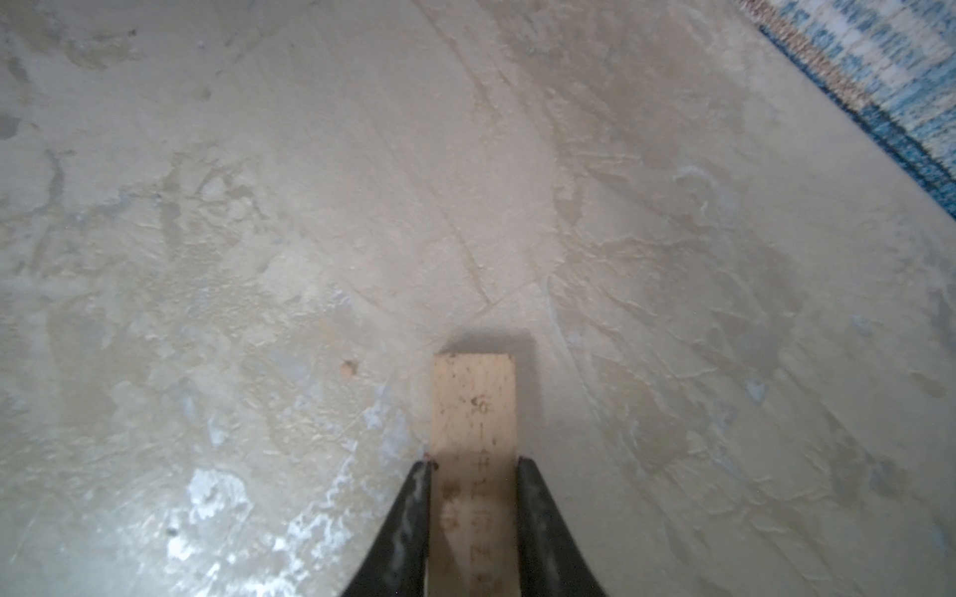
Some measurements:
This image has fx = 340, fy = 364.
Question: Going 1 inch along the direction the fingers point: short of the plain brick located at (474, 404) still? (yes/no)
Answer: no

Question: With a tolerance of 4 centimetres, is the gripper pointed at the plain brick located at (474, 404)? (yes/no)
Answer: yes

